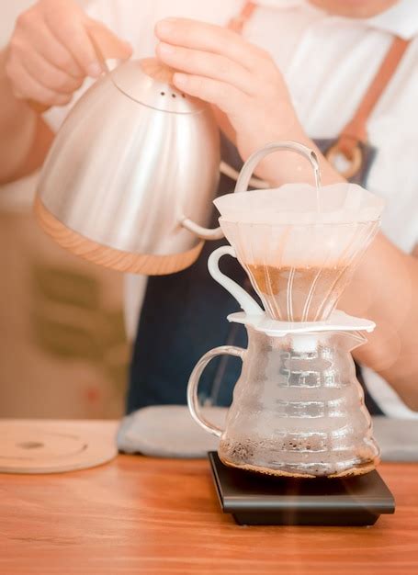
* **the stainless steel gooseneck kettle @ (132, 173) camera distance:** 0.977 m
